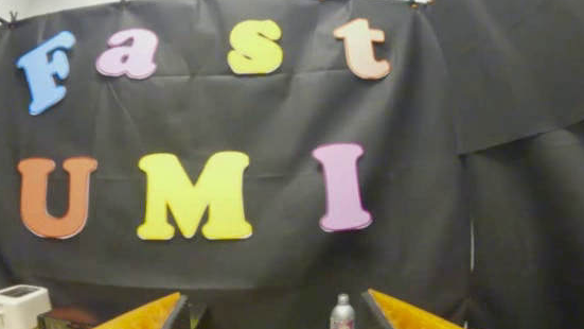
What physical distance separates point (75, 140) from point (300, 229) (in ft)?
2.691

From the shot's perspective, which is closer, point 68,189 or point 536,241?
point 536,241

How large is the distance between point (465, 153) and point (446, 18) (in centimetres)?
58.7

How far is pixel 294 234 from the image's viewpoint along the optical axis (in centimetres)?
103.9

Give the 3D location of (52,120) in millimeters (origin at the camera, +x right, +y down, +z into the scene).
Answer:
(-820, -174, 957)

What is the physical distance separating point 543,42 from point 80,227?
153.4 centimetres

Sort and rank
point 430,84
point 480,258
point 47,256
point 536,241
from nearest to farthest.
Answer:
1. point 536,241
2. point 47,256
3. point 480,258
4. point 430,84

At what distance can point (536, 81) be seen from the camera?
2.455ft

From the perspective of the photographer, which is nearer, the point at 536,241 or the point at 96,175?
the point at 536,241

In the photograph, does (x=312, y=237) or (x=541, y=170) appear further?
(x=312, y=237)

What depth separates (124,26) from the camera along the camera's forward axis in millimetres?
1085

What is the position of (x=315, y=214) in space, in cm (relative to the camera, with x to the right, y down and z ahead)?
(7.4, 17.9, 105.6)

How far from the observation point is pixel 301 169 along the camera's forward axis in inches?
42.63

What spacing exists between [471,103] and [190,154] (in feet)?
3.185

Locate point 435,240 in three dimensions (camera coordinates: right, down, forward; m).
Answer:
(0.493, 0.292, 1.073)

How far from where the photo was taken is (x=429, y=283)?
104.3 centimetres

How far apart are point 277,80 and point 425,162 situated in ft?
1.980

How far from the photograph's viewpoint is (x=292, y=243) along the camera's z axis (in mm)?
1033

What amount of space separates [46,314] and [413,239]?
3.585 feet

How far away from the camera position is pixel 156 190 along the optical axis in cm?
102.1

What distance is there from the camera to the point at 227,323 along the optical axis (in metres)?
0.959

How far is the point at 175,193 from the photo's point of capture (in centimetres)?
102.9

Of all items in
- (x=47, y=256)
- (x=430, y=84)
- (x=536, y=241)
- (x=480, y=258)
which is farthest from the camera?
(x=430, y=84)
